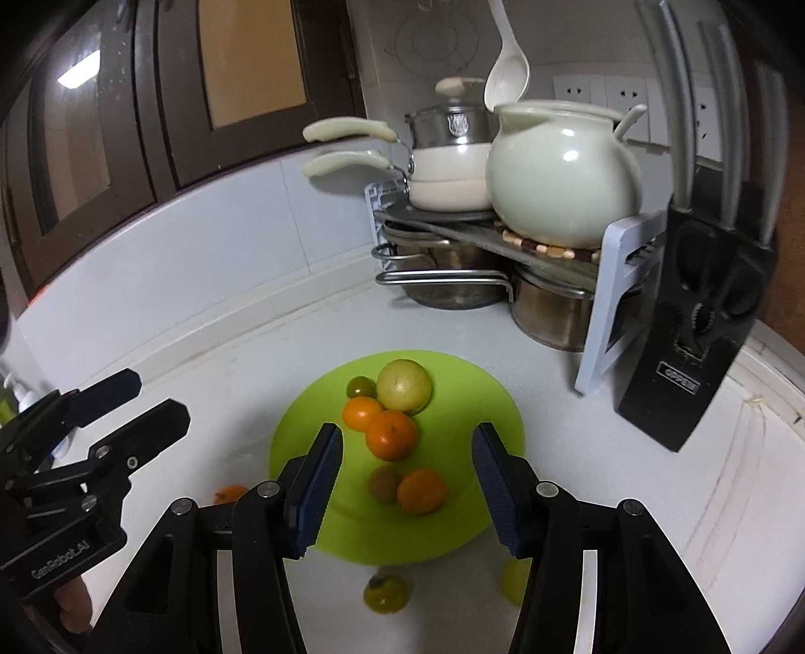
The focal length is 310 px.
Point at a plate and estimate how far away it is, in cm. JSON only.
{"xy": [361, 529], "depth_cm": 19.2}
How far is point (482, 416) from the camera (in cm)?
26.2
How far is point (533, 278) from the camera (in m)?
0.30
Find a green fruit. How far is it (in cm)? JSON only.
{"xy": [387, 593], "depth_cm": 14.3}
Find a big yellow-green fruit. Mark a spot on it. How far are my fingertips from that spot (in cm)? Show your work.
Where the fingertips would meet: at (409, 431), depth ≈ 12.9 cm
Big yellow-green fruit: at (403, 382), depth ≈ 26.1 cm
Forward = object depth − fingertip depth = 26.1 − 12.9 = 13.2 cm
Right of the fingertips ≈ -0.4 cm
Down from the fingertips ≈ -0.5 cm
Distance = √(forward² + right² + down²) = √(13.2² + (-0.4)² + (-0.5)²) = 13.2 cm
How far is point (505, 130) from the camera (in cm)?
21.0
